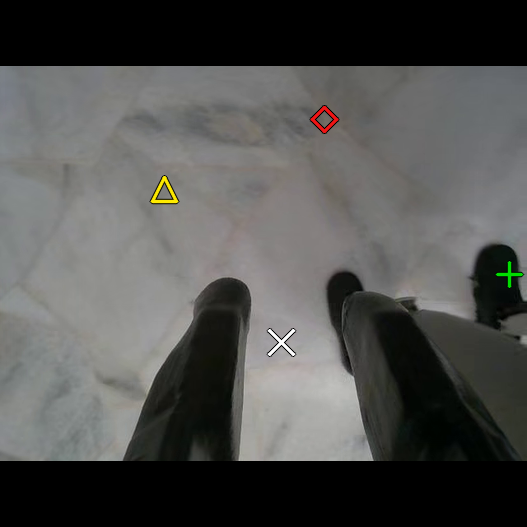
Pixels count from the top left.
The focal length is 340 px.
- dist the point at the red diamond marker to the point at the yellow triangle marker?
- approx. 340 mm
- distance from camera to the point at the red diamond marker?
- approx. 633 mm
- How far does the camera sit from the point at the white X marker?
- approx. 668 mm
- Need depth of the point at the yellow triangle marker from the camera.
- approx. 673 mm
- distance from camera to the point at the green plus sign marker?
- approx. 591 mm
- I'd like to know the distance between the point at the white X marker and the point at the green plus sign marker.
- approx. 433 mm
